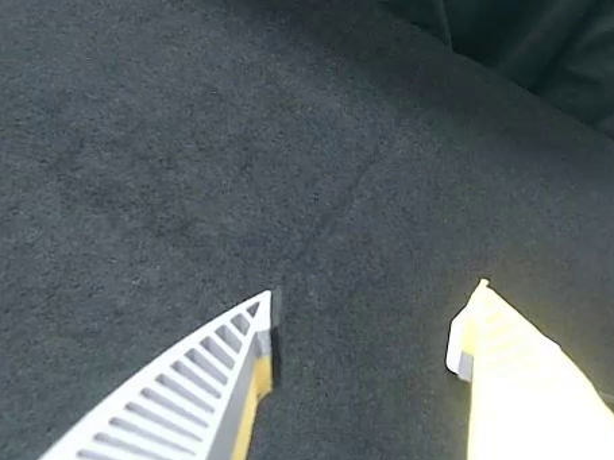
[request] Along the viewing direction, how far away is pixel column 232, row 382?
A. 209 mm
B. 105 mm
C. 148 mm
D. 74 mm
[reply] B.
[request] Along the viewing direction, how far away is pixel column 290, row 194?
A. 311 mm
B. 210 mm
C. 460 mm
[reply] A.
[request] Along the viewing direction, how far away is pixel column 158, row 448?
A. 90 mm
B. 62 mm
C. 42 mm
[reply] A.
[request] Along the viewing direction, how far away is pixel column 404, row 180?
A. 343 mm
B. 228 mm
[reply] A.
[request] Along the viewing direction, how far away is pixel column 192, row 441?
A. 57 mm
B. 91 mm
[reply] B.
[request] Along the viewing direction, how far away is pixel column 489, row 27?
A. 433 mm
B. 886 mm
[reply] A.
